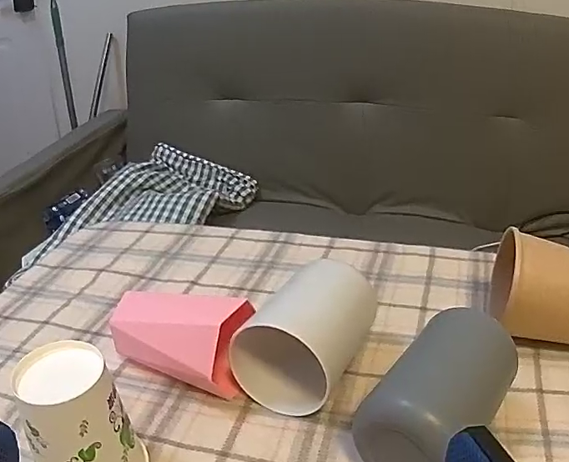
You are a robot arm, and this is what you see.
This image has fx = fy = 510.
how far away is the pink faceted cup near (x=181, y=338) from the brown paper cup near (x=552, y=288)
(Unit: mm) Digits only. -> 265
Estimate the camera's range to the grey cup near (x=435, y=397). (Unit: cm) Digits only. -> 24.6
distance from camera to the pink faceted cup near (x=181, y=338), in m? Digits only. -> 0.319
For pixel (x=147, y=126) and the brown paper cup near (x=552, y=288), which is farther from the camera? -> pixel (x=147, y=126)
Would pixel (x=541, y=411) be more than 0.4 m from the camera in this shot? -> No.
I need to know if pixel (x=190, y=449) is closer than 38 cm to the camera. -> Yes.
